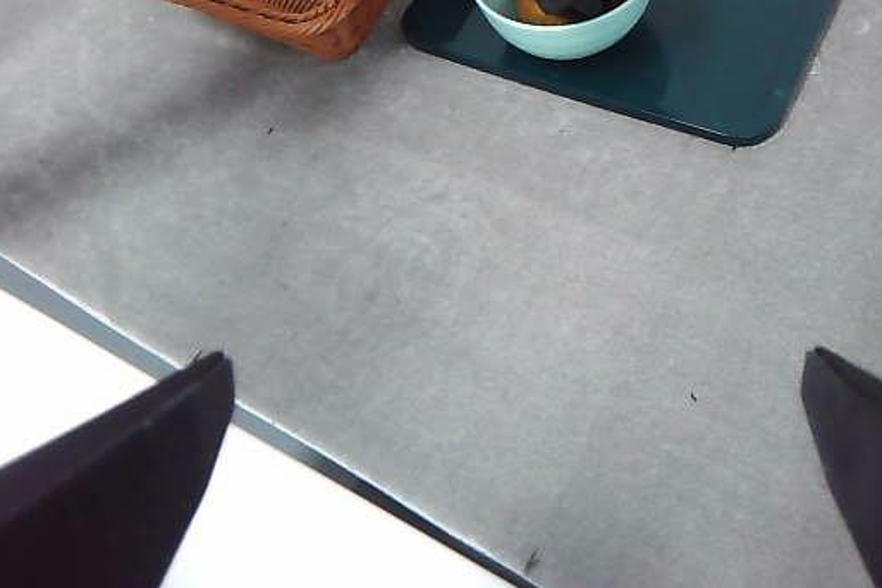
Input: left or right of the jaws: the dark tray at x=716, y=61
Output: Right.
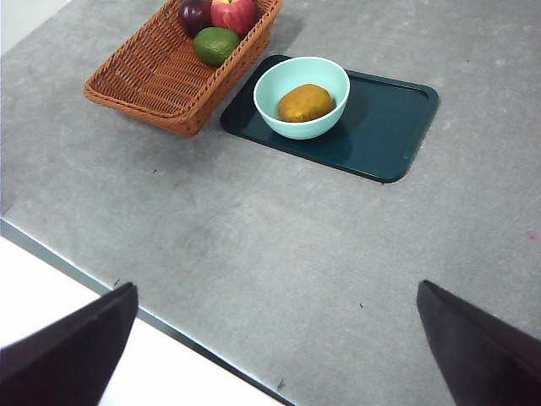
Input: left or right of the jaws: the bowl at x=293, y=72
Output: Right.
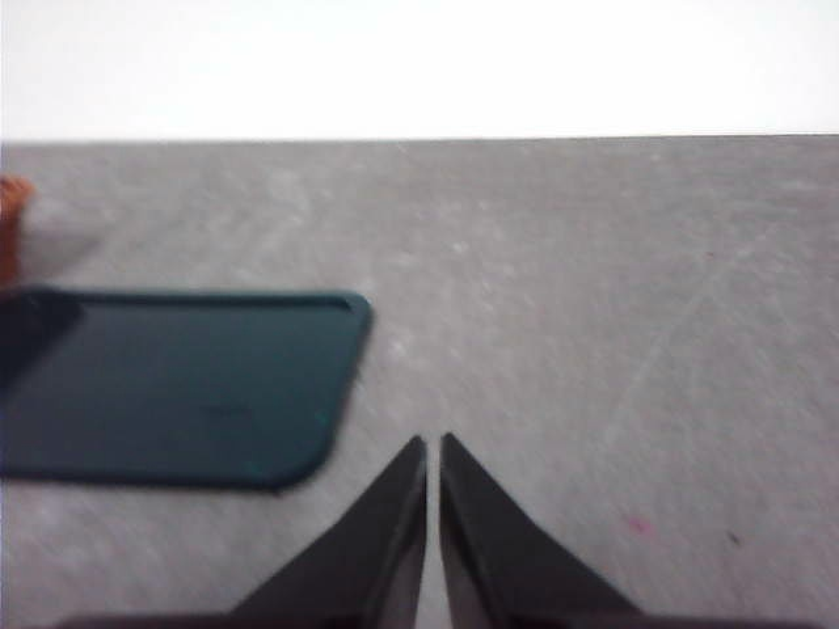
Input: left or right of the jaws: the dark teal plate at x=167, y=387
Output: Left.
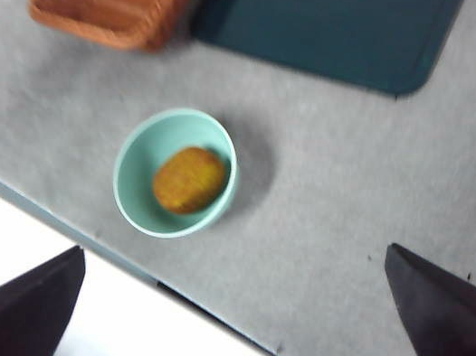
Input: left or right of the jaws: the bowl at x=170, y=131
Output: Left.
